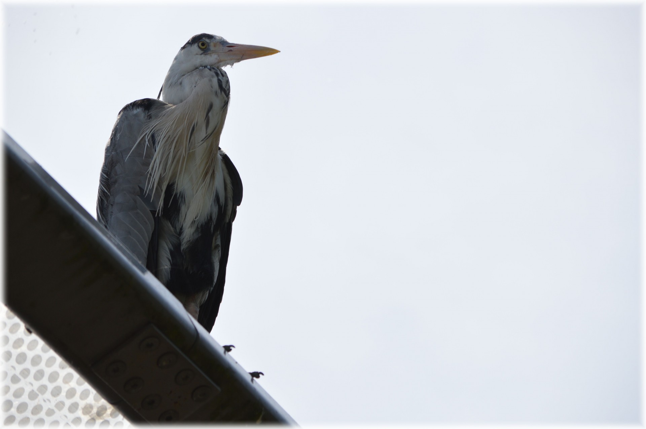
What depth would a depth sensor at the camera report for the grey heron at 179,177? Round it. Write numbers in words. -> one hundred eighty-five centimetres
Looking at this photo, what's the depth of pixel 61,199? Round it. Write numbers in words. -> one hundred three centimetres
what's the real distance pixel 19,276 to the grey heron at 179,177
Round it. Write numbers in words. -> eighty-two centimetres
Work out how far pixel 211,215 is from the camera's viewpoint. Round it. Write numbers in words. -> one hundred ninety-two centimetres
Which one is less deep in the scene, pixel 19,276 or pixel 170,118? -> pixel 19,276
